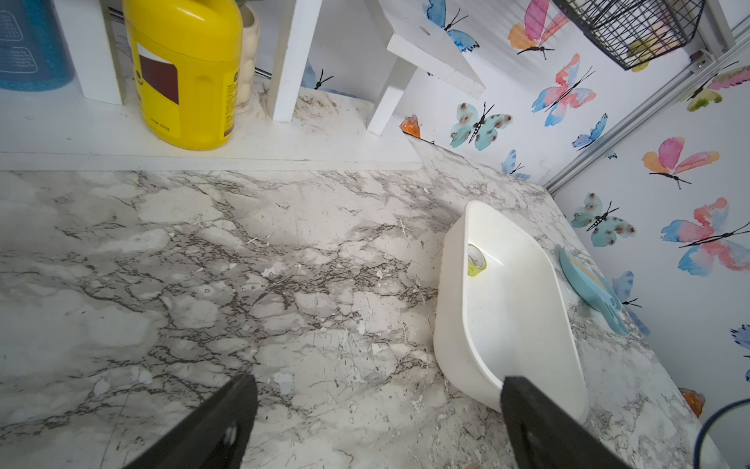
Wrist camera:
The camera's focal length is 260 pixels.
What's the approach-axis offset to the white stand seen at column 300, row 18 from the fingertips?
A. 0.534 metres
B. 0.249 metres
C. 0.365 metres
B.
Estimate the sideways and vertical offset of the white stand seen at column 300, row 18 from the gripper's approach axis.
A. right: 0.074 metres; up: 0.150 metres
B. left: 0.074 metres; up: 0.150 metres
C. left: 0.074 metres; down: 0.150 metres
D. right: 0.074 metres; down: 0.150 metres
B.
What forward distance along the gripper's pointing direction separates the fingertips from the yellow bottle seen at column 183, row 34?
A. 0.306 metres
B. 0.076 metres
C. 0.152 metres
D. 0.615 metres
C.
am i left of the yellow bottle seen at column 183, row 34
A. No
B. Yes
A.
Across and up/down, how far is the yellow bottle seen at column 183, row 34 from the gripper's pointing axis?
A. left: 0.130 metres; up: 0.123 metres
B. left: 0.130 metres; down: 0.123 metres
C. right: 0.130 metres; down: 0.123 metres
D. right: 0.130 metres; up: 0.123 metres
A.
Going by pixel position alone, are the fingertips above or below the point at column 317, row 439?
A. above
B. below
A.
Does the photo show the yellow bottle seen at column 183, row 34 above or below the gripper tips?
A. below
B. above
B.
